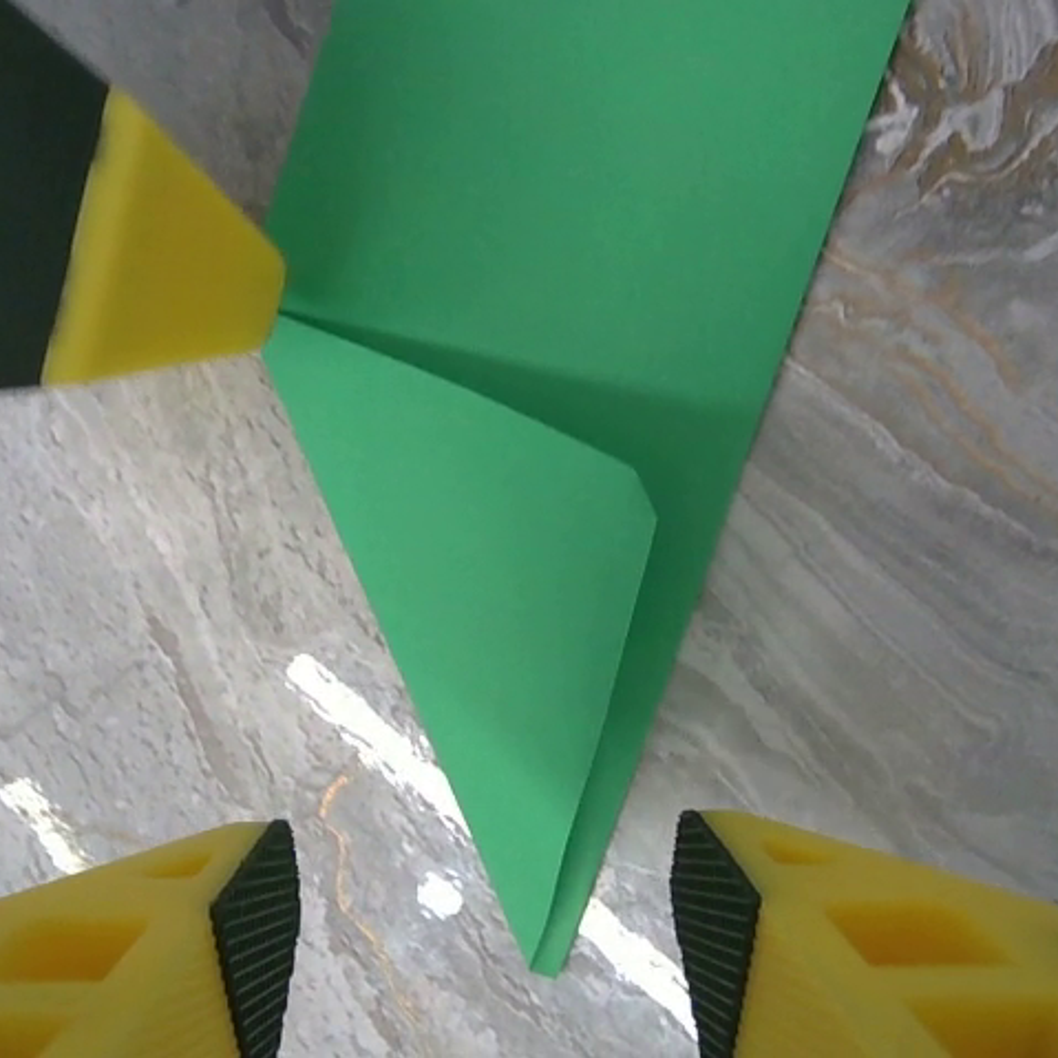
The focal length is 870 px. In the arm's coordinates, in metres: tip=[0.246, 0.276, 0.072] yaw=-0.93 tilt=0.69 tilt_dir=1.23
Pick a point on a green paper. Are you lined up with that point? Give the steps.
Green paper: pixel (557, 208)
Spot straight below the gripper: (624, 774)
Offset right in the picture ≈ -0.006 m
Offset up in the picture ≈ 0.098 m
Picture right, in the arm's axes = (cos(yaw), sin(yaw)) = (cos(-0.93), sin(-0.93)) = (0.598, -0.802)
Picture up, in the arm's axes = (-sin(yaw), cos(yaw)) = (0.802, 0.598)
Move = offset right · picture right + offset up · picture up = -0.006 · (0.598, -0.802) + 0.098 · (0.802, 0.598) = (0.075, 0.063) m
Goal = tip + move = (0.246, 0.276) + (0.075, 0.063) = (0.321, 0.339) m
Length of the move = √(0.075² + 0.063²) = 0.098 m
Lined up (within 0.02 m)? 0.098 ≥ 0.02, so no
